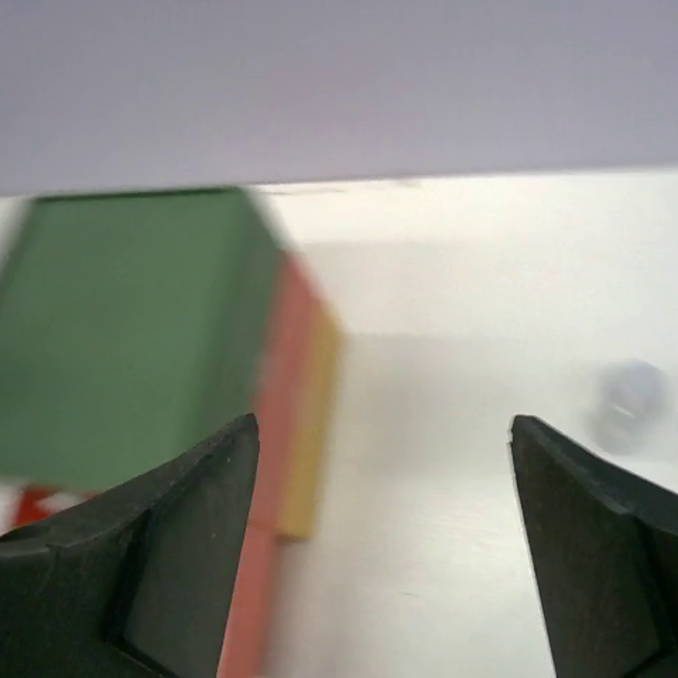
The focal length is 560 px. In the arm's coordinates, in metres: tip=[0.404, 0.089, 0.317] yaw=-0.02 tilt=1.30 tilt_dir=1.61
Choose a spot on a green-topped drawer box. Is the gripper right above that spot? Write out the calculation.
Green-topped drawer box: pixel (113, 324)
Where the gripper would land: (474, 551)
Gap right in the picture ≈ -0.187 m
Gap up in the picture ≈ 0.112 m
Picture right, in the arm's axes = (cos(yaw), sin(yaw)) = (cos(-0.02), sin(-0.02)) = (1.000, -0.020)
Picture up, in the arm's axes = (-sin(yaw), cos(yaw)) = (0.020, 1.000)
Move = gap right * picture right + gap up * picture up = -0.187 * (1.000, -0.020) + 0.112 * (0.020, 1.000) = (-0.185, 0.116) m
Goal = tip + move = (0.404, 0.089) + (-0.185, 0.116) = (0.219, 0.205) m
Length of the move = sqrt((-0.185)^2 + 0.116^2) = 0.218 m
Lined up (within 0.02 m)? 0.218 >= 0.02, so no
